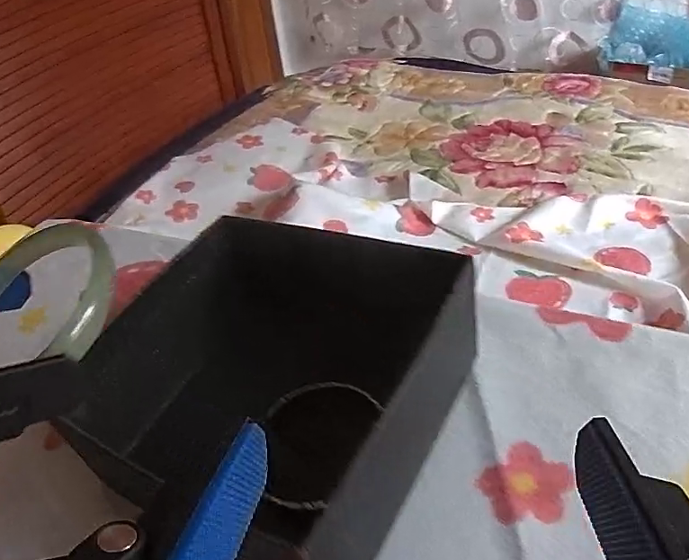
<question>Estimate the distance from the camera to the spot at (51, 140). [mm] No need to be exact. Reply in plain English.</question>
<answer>I'd estimate 919mm.</answer>
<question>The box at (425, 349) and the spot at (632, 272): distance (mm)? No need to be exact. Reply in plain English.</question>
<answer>About 587mm.</answer>
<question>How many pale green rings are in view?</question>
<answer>There is one pale green ring.</answer>
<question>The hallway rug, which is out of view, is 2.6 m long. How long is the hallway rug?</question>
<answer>The hallway rug is 2.6 m long.</answer>
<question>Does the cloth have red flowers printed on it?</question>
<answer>Yes, the cloth has red flowers printed on it.</answer>
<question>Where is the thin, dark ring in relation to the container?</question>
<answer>Inside it, at the bottom.</answer>
